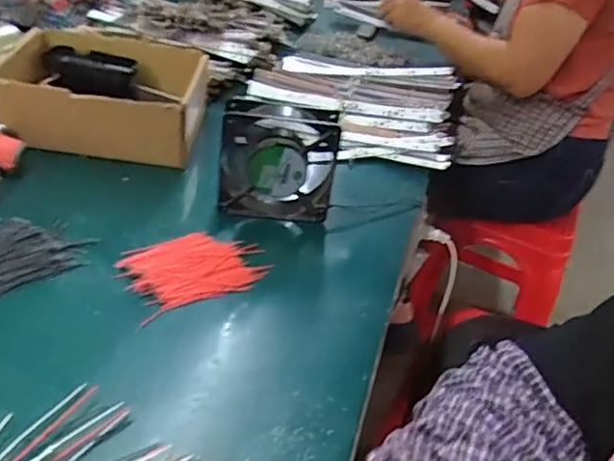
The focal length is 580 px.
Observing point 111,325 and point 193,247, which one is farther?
point 193,247

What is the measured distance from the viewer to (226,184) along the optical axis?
24.23 inches

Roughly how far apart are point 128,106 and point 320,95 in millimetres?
305

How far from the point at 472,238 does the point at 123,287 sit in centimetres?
89.7

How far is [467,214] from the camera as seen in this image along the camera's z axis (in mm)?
1232

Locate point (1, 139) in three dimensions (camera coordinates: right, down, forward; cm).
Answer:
(-32.9, -9.8, 63.0)

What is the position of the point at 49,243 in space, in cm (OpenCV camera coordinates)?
(-23.9, 1.2, 54.5)

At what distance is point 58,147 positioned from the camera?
68.8 cm

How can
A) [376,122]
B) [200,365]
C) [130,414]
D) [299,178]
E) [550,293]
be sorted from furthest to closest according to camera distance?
[550,293] > [376,122] > [299,178] > [200,365] > [130,414]

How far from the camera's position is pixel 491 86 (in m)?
1.145

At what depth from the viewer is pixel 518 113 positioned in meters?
1.060

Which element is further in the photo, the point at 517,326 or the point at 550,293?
the point at 550,293

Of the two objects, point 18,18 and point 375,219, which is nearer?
point 375,219

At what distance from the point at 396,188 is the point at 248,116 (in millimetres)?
231

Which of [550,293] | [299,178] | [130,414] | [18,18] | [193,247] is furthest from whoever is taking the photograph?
[550,293]

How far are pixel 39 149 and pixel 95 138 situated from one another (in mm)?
76

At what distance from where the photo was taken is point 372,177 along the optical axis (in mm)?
724

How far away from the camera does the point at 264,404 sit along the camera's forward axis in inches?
17.05

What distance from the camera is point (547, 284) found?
1.264 metres

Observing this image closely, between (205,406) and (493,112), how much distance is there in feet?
2.851

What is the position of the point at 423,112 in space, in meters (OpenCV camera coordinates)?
(0.171, -0.172, 0.834)

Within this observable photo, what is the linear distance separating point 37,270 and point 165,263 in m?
0.110

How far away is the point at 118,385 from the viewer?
427 millimetres
